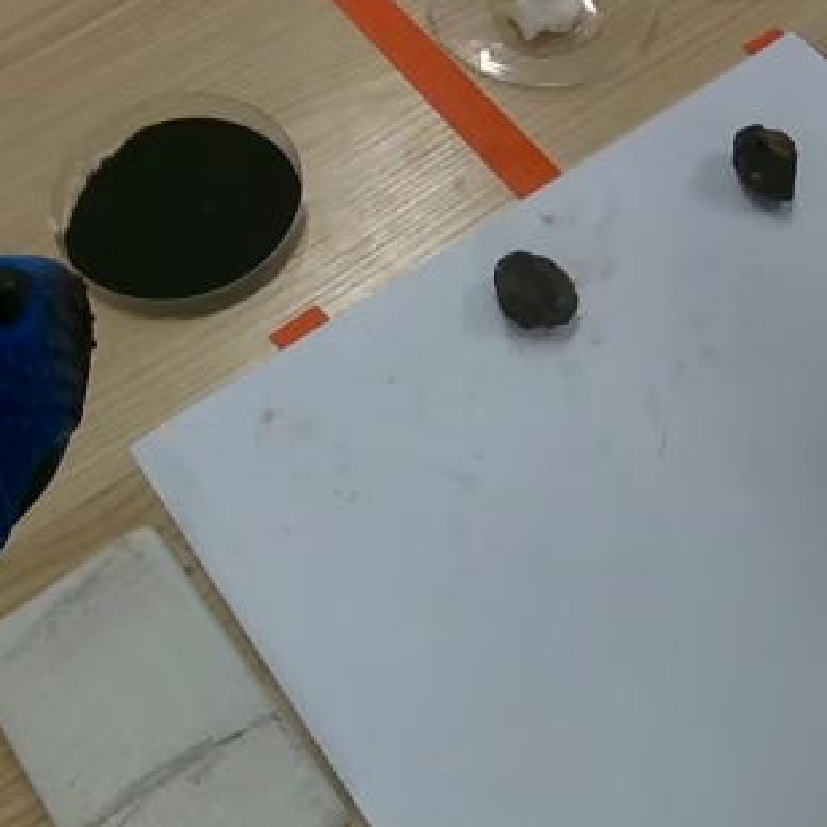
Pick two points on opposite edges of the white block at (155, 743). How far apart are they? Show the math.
True size ≈ 6.1 cm
Edge pixels: (50, 814), (256, 677)
Size in pixels = √((256 - 50)² + (814 - 677)²) = 247 px
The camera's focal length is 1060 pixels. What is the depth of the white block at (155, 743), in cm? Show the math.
Depth = focal length × true size / size in pixels = 1060 × 6.1 / 247 = 26.2 cm
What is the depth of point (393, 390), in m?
0.34
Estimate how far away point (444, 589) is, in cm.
31.0
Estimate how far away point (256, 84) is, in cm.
40.6
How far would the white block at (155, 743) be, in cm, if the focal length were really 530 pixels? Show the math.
Depth = focal length × true size / size in pixels = 530 × 6.1 / 247 = 13.1 cm
